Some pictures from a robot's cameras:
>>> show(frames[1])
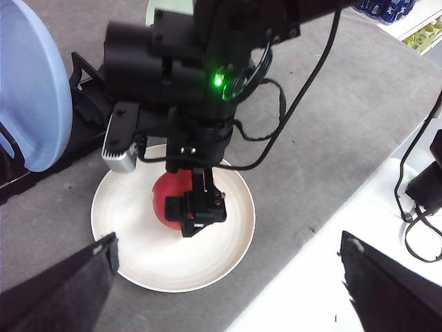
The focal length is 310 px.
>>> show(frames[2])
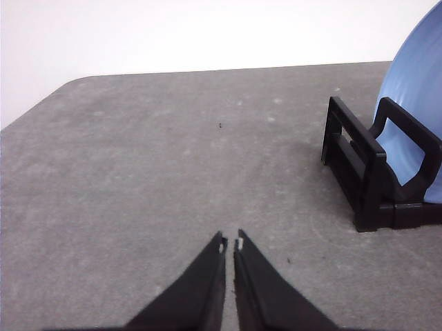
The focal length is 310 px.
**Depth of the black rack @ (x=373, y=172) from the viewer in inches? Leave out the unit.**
9.7

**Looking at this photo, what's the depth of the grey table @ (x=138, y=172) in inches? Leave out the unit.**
15.0

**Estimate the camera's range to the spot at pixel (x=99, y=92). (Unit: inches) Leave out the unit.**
24.9

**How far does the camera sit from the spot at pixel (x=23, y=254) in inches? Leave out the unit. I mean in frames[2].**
11.0

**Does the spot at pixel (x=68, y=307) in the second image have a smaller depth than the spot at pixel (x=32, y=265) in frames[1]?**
yep

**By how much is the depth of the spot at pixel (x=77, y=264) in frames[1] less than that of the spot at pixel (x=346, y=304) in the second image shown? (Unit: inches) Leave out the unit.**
5.0

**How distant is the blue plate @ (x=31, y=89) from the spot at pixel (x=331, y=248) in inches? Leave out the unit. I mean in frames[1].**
17.1

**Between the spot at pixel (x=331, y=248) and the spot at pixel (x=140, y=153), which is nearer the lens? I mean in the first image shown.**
spot at pixel (x=140, y=153)

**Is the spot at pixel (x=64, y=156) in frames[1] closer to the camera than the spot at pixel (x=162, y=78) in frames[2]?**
yep

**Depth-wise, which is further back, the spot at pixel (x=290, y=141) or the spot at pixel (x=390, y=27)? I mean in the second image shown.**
spot at pixel (x=390, y=27)

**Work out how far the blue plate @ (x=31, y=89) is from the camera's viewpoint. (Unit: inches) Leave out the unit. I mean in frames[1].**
14.8

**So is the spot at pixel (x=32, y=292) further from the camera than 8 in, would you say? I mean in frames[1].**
nope

